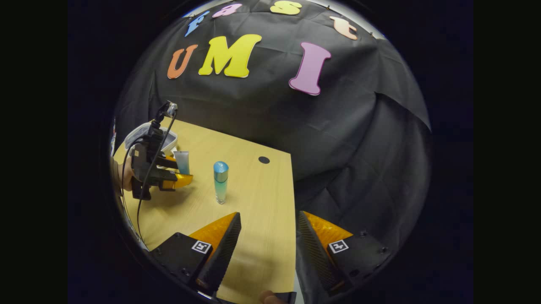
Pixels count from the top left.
Between the surface at [168, 148] and the surface at [173, 94], the one that comes first in depth is the surface at [168, 148].
The 3D distance between the surface at [305, 169] and the surface at [168, 148] comes to 78.7 cm.
Looking through the camera, the surface at [210, 120] is about 74.2 cm away.
